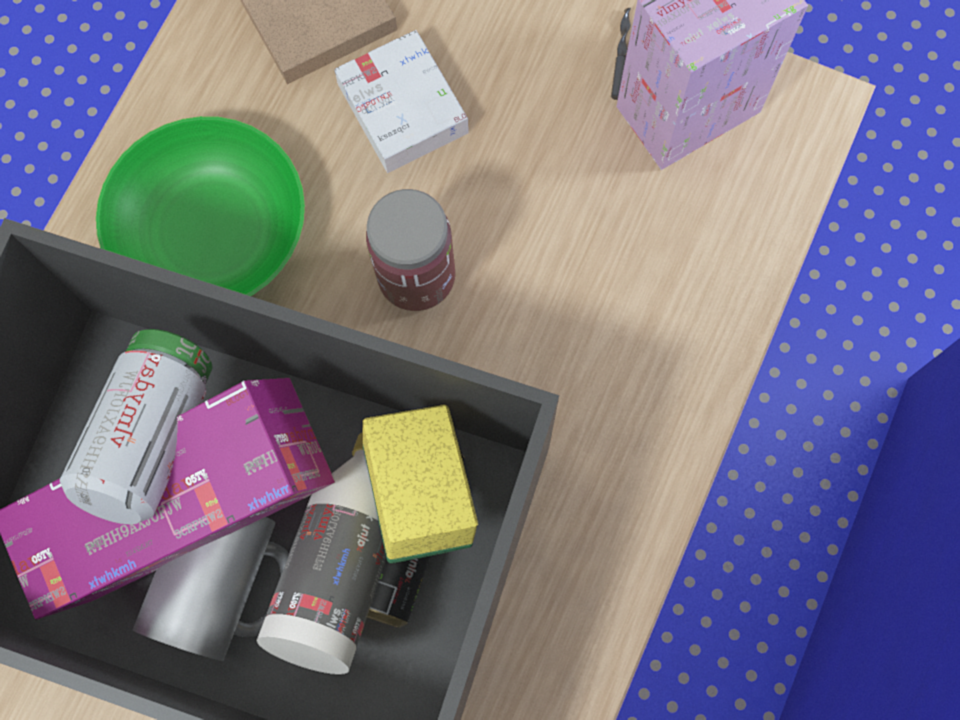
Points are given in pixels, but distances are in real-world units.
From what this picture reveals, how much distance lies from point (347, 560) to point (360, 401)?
17.6cm

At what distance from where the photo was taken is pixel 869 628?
1261 mm

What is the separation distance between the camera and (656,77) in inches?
35.43

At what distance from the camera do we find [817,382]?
1592 millimetres

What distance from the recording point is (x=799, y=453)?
1568mm

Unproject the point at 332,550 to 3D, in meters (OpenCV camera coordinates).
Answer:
(-0.095, 0.123, 0.801)

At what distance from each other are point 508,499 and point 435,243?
201 mm

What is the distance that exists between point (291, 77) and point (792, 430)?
85.0 centimetres

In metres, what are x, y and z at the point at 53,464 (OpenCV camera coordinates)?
(-0.322, 0.079, 0.937)

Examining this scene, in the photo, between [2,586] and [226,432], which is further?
[2,586]

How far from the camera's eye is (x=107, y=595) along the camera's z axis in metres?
0.91

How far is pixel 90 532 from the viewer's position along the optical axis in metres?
0.81

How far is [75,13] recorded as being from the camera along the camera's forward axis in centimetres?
174.9

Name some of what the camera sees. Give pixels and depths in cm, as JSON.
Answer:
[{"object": "mug", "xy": [208, 592], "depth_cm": 83.5}]

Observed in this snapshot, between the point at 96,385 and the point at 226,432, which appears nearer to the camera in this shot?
the point at 226,432

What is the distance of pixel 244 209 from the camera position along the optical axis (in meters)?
0.99

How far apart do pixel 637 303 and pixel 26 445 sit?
0.48m

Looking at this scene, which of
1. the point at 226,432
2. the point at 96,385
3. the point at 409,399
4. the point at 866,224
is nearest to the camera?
the point at 226,432
